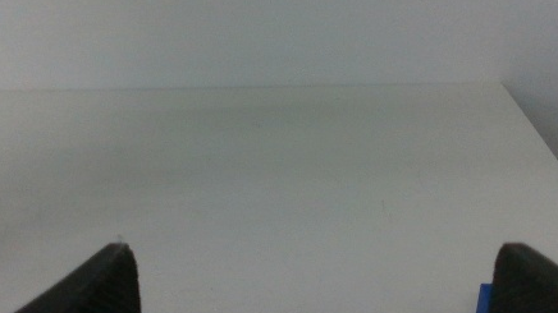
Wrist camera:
In camera coordinates, pixel column 298, row 249 has a depth of 40.4 cm.
Comparing how far pixel column 151, row 220 and pixel column 216, row 91 are from the camera, the farther is pixel column 216, row 91.
Ranking pixel column 472, row 206 and pixel column 23, row 49 by depth, the farther comes out as pixel column 23, row 49.
